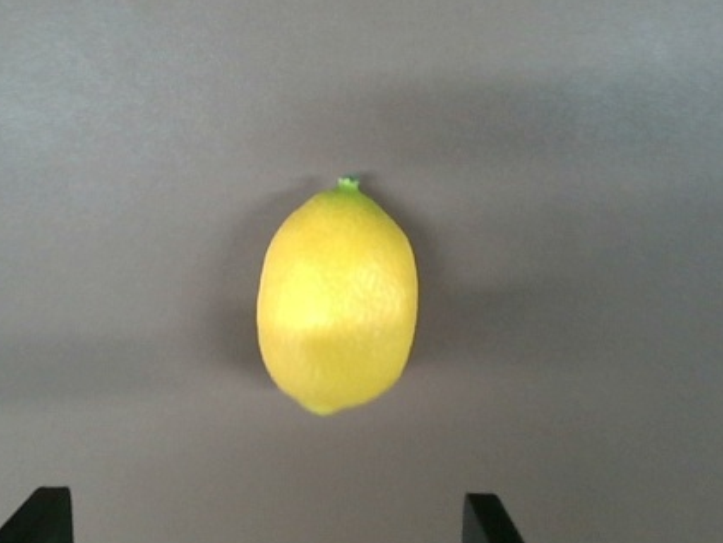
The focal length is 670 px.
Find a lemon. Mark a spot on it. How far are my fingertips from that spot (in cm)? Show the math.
Where the fingertips would meet: pixel (268, 525), depth ≈ 16.4 cm
Lemon: pixel (338, 298), depth ≈ 24.0 cm
Ahead = object depth - fingertip depth = 24.0 - 16.4 = 7.6 cm
Right of the fingertips ≈ 2.0 cm
Down from the fingertips ≈ -5.3 cm
Distance = √(ahead² + right² + down²) = √(7.6² + 2.0² + (-5.3)²) = 9.5 cm
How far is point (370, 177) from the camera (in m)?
0.29
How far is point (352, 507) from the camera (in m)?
0.32
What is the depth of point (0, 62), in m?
0.27
